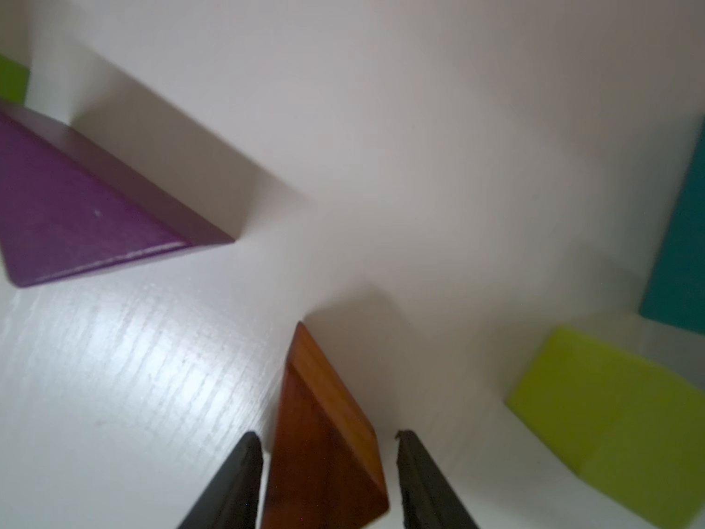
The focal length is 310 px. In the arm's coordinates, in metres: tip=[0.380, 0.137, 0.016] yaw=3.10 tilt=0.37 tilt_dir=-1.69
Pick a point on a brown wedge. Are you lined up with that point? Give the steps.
Brown wedge: pixel (321, 459)
Spot straight below the gripper: (326, 451)
Offset right in the image ≈ -0.002 m
Offset up in the image ≈ 0.011 m, ignoring height (the point only appears below the landing spot because of the viewpoint)
Image right, in the arm's axes = (cos(yaw), sin(yaw)) = (cos(3.10), sin(3.10)) = (-0.999, 0.042)
Image up, in the arm's axes = (-sin(yaw), cos(yaw)) = (-0.042, -0.999)
Move = offset right · image right + offset up · image up = -0.002 · (-0.999, 0.042) + 0.011 · (-0.042, -0.999) = (0.002, -0.011) m
Target = tip + move = (0.380, 0.137) + (0.002, -0.011) = (0.382, 0.126) m
Distance to move = √(0.002² + (-0.011)²) = 0.011 m
Lined up (within 0.02 m)? 0.011 < 0.02, so yes
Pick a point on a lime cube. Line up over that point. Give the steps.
Lime cube: pixel (629, 434)
Spot straight below the gripper: (326, 451)
Offset right in the image ≈ 0.072 m
Offset up in the image ≈ 0.016 m
Image right, in the arm's axes = (cos(yaw), sin(yaw)) = (cos(3.10), sin(3.10)) = (-0.999, 0.042)
Image up, in the arm's axes = (-sin(yaw), cos(yaw)) = (-0.042, -0.999)
Move = offset right · image right + offset up · image up = 0.072 · (-0.999, 0.042) + 0.016 · (-0.042, -0.999) = (-0.073, -0.013) m
Target = tip + move = (0.380, 0.137) + (-0.073, -0.013) = (0.307, 0.124) m
Distance to move = √((-0.073)² + (-0.013)²) = 0.074 m
Already lined up (within 0.02 m)? 0.074 ≥ 0.02, so no
